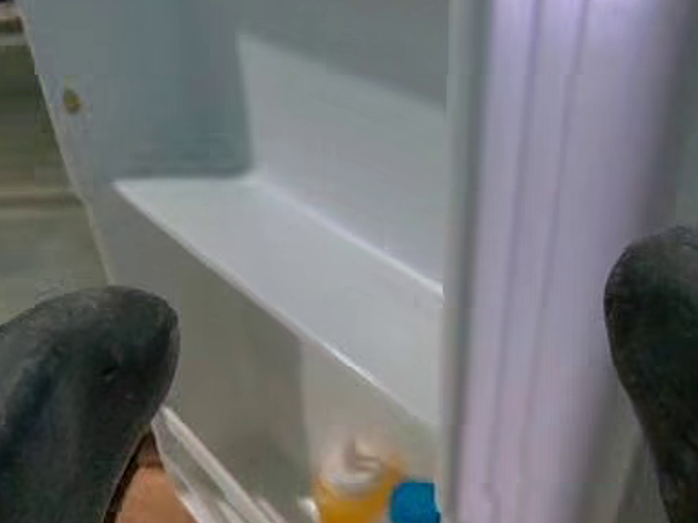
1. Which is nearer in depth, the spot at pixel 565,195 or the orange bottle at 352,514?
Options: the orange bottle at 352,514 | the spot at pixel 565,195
the spot at pixel 565,195
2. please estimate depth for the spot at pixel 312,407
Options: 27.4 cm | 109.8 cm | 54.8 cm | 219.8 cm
54.8 cm
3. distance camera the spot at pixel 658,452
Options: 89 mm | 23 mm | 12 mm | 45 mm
89 mm
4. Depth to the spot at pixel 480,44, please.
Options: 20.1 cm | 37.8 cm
20.1 cm
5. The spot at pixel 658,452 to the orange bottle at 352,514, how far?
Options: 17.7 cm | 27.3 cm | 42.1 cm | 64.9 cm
42.1 cm
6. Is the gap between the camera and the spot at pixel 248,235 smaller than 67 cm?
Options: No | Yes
Yes
